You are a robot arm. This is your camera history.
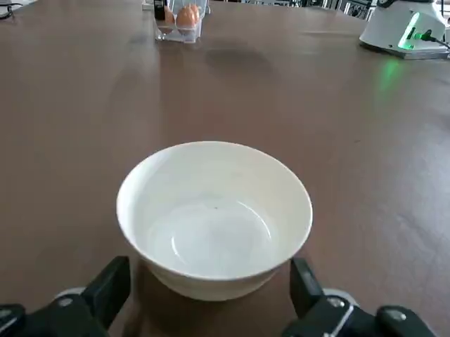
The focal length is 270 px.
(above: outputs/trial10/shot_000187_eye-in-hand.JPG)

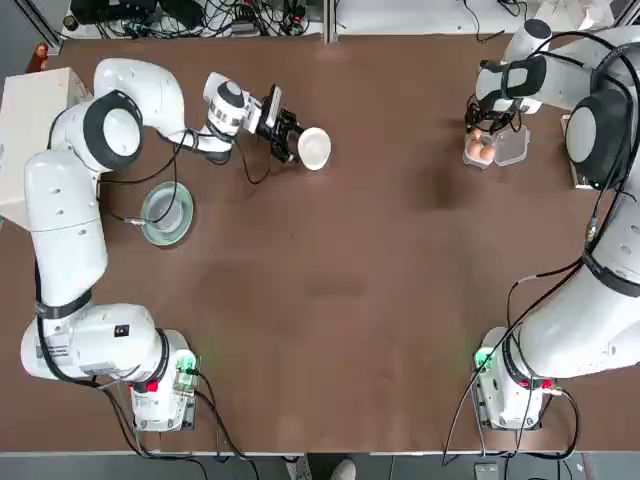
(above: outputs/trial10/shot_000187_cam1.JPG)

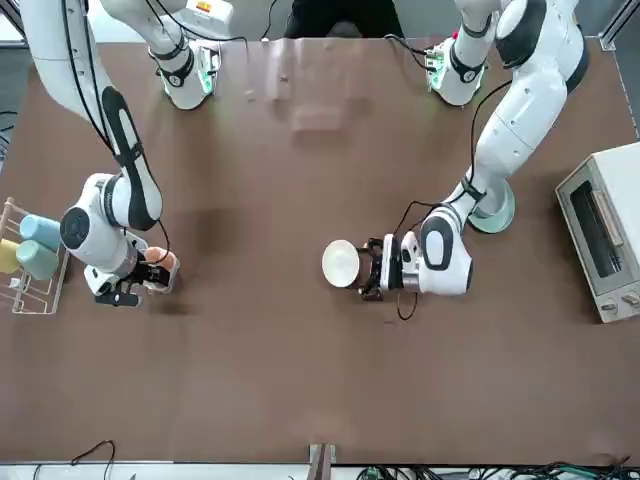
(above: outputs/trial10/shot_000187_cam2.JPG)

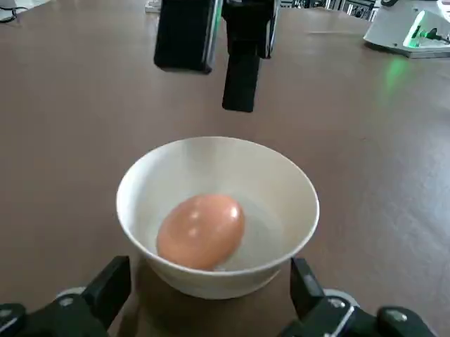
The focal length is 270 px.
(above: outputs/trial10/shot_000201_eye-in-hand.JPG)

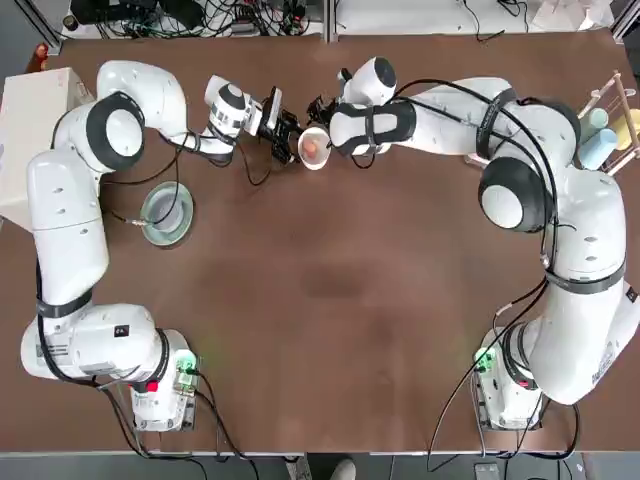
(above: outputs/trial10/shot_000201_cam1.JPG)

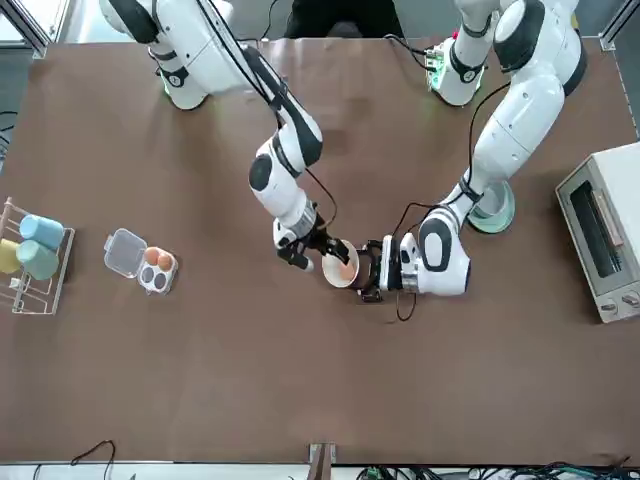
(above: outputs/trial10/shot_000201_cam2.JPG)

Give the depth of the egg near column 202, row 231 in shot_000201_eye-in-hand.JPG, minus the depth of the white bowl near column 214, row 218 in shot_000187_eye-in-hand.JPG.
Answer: -0.051 metres
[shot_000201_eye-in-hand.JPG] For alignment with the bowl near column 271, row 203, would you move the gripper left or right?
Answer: right
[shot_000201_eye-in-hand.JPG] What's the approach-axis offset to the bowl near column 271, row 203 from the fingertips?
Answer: about 0.051 metres
